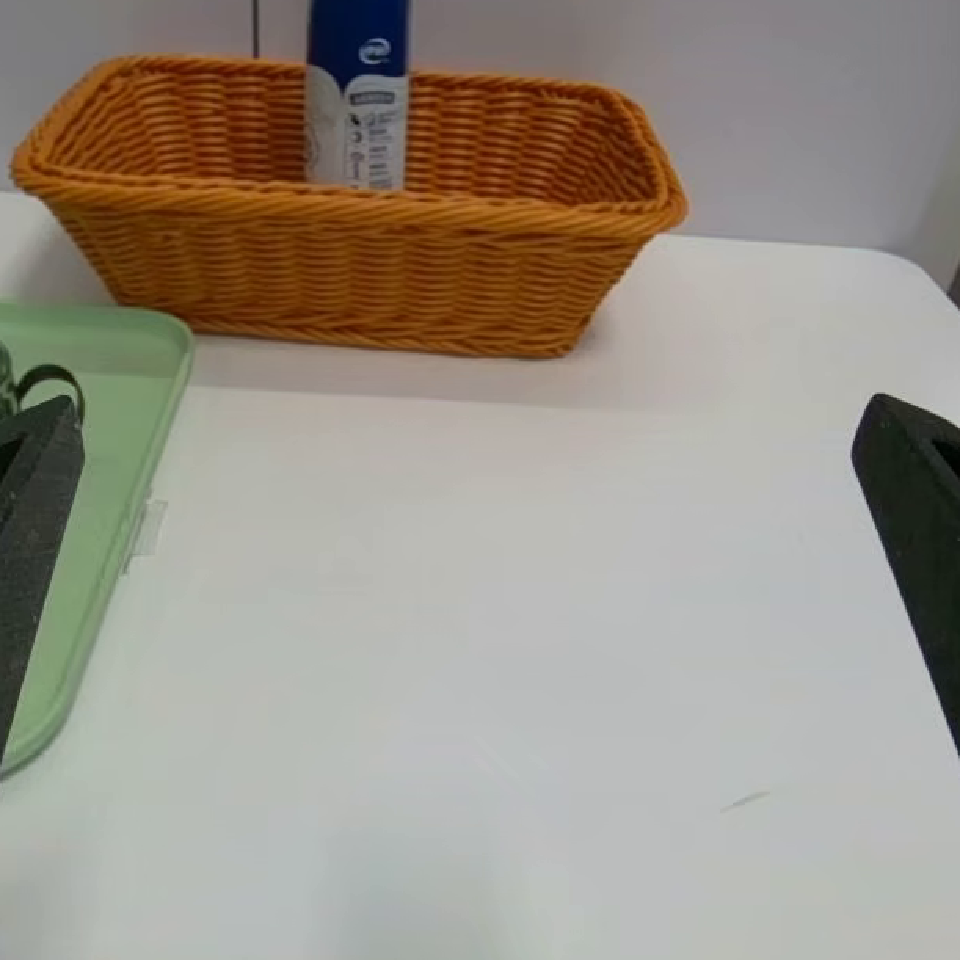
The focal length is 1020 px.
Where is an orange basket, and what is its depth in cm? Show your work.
Position in the image: (463, 264)
Opposite edges: (19, 185), (671, 227)
Span in pixels = √((671 − 19)² + (227 − 185)²) = 653 px
True span ≈ 27.2 cm
Depth = focal length × true span ÷ span in pixels = 1020 × 27.2 ÷ 653 = 42.5 cm
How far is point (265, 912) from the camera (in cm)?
26.5
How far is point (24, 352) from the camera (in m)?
0.474
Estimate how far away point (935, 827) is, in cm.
29.6
